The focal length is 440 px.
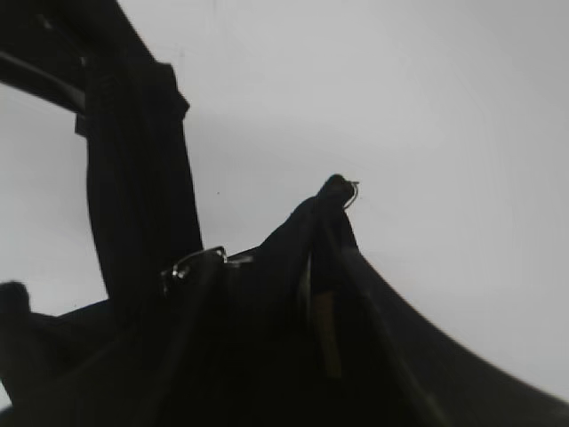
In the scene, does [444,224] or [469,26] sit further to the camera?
[469,26]

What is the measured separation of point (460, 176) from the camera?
37.6 centimetres

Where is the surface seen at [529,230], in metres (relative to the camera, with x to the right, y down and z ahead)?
(0.203, 0.028, 0.368)

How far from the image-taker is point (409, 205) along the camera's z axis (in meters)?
0.348

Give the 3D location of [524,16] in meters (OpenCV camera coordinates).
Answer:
(0.279, -0.212, 0.514)

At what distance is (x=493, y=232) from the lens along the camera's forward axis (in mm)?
357

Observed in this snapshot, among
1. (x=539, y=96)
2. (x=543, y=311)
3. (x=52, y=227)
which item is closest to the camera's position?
(x=52, y=227)

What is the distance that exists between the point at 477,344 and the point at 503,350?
0.020 meters

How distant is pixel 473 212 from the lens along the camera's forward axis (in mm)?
361

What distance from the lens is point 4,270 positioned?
25.2 cm

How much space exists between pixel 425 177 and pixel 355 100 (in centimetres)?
9.0

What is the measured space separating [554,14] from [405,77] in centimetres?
26.6

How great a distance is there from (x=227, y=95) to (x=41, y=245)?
6.81 inches

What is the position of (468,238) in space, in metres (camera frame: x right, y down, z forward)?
(0.145, 0.033, 0.348)

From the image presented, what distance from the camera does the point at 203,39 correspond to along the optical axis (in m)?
0.372

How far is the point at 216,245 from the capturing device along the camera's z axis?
0.961 feet

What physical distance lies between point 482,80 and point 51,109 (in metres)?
0.389

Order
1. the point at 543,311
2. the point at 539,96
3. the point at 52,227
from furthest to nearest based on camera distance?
the point at 539,96 → the point at 543,311 → the point at 52,227

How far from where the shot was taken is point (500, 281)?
0.337 metres

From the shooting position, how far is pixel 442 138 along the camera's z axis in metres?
0.392

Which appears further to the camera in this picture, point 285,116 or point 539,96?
point 539,96

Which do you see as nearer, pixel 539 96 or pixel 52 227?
pixel 52 227

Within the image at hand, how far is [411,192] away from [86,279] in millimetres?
244
